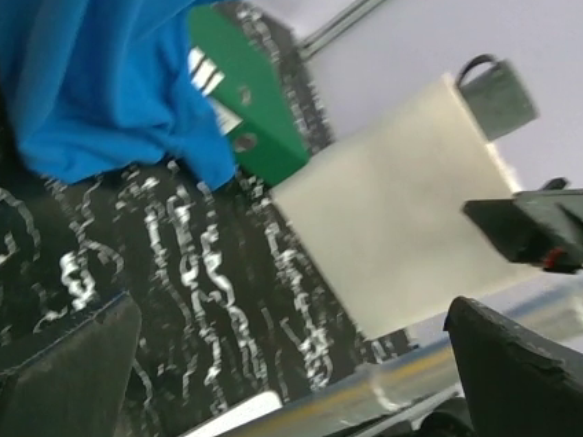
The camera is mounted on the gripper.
From the end effector fingertips to the blue cloth located at (98, 88) it is 15 inches.
